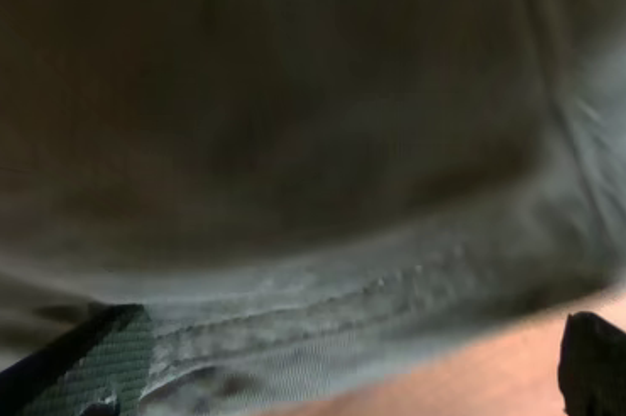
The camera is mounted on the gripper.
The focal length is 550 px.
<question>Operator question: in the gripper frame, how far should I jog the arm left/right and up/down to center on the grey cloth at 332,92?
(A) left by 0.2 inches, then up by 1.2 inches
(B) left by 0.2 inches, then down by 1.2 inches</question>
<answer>A</answer>
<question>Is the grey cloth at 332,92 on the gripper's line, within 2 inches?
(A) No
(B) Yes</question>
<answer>B</answer>
